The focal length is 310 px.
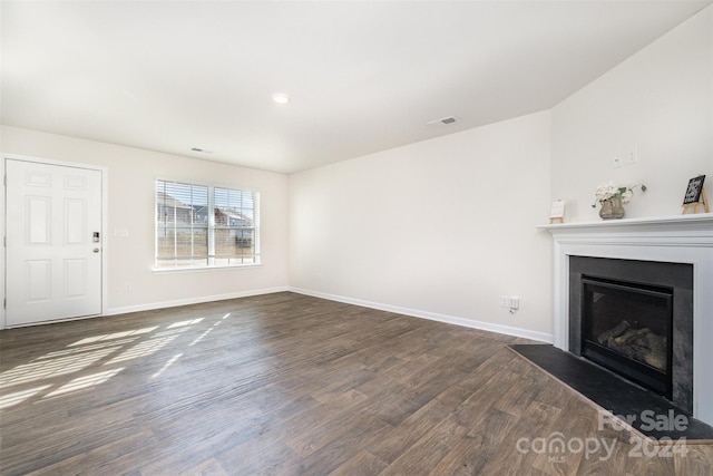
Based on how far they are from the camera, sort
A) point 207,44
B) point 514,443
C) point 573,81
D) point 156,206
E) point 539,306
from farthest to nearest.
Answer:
point 156,206, point 539,306, point 573,81, point 207,44, point 514,443

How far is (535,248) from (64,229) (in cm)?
599

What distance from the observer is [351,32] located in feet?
6.81

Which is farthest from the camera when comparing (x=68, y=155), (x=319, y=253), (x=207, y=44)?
(x=319, y=253)

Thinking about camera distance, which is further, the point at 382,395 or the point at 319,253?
the point at 319,253

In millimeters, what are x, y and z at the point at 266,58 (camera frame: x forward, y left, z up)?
(2352, 690, 1380)

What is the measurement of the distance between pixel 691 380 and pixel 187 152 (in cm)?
606

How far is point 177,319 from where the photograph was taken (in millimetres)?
4230

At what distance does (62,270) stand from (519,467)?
18.1 ft

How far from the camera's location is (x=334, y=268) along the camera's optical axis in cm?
563

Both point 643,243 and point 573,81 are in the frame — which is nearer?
point 643,243

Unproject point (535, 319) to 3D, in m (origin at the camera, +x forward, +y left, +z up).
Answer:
(3.36, -1.97, -0.89)

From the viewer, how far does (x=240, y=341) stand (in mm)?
3342

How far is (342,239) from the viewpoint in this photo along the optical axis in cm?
549

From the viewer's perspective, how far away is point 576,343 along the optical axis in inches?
112

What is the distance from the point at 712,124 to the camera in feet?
6.27

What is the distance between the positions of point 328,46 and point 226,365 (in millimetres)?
2746

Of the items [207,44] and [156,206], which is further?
[156,206]

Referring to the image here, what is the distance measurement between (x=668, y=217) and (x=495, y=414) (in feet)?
5.49

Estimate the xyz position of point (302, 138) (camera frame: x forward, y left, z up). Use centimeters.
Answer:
(421, 74, 137)

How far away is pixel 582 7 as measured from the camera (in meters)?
1.86

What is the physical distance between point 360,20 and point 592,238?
8.47 feet

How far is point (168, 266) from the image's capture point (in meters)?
5.04
